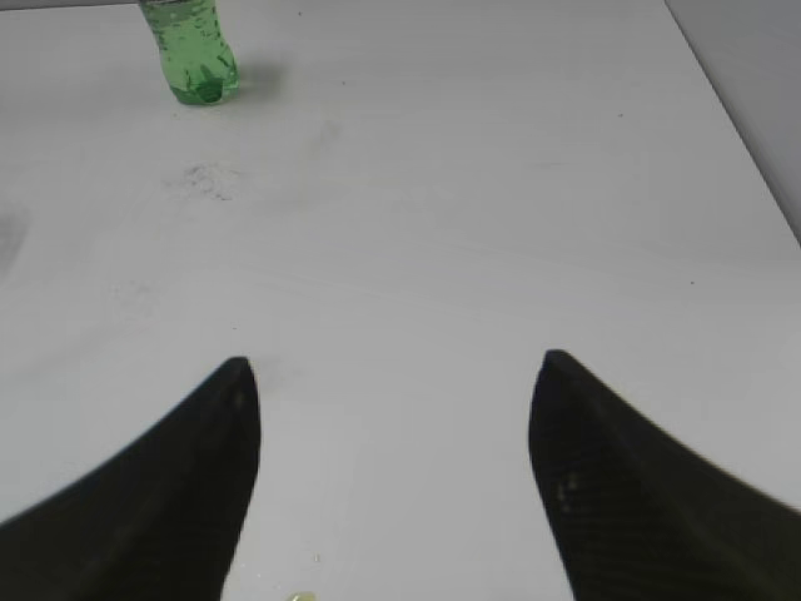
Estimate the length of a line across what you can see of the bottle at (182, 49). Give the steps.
Real span ~ 5.1 cm
Edge pixels: (161, 57), (221, 37)
Span in the image = sqrt((221 - 161)**2 + (57 - 37)**2) = 63 px
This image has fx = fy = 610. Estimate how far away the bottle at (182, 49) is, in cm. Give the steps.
Depth = focal length * real span / span in the image = 610 * 5.1 / 63 = 49.4 cm
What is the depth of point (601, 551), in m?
0.09
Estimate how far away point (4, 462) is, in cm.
34.6
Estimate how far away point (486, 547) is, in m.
0.32
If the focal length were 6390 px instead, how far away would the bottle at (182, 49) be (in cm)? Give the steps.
Depth = focal length * real span / span in the image = 6390 * 5.1 / 63 = 517.3 cm
